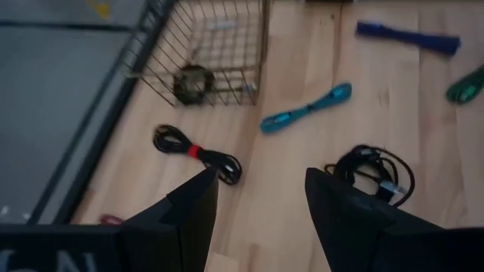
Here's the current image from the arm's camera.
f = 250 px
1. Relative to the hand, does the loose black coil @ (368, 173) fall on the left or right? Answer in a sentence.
To grasp the loose black coil @ (368, 173), the jaws have to slide right.
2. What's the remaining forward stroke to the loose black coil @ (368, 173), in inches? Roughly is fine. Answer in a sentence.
Projected onto the approach axis, the distance from the fingertips to the loose black coil @ (368, 173) comes to 9 in.
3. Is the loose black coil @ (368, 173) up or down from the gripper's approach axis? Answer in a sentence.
In the gripper's frame, the vertical direction toward the loose black coil @ (368, 173) is down.
